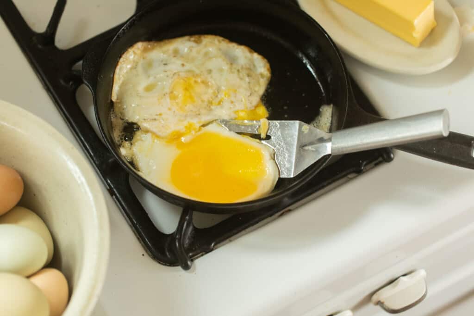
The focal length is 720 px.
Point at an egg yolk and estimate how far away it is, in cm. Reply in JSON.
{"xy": [218, 168], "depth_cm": 56.0}
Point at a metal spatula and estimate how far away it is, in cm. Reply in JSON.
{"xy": [339, 142], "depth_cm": 50.4}
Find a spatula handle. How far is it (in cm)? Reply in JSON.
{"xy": [392, 133], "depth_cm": 48.0}
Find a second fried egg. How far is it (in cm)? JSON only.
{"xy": [189, 83], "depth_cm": 58.3}
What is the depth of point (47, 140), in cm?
44.7
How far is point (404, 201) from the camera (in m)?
0.547
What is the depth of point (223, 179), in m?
0.556
